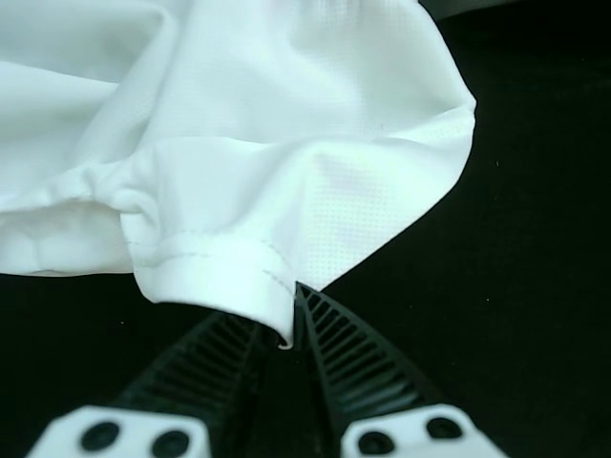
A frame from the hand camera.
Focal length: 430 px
how far between the surface at (250, 281) and the surface at (492, 305)
Measure in cm. Just the number. Answer: 13.4
Find the real distance, not the image one, between the surface at (359, 197) and the surface at (400, 108). Measure in cm. Just the number. Answer: 4.3
Tell me the distance from the camera to the surface at (339, 363). Measure in cm. Just the number. Answer: 9.7
Which sits further from the lens, the surface at (200, 400) or the surface at (359, 197)? Answer: surface at (359, 197)
How far away does the surface at (250, 281) sit from the point where this was shot, in cm? Just the number. Answer: 12.1
Distance of the surface at (400, 108) from camera < 30 centimetres? Reply YES or NO. Answer: YES.
For the log: distance between the surface at (115, 190) and the surface at (200, 400), in cm? Just the number. Answer: 8.8
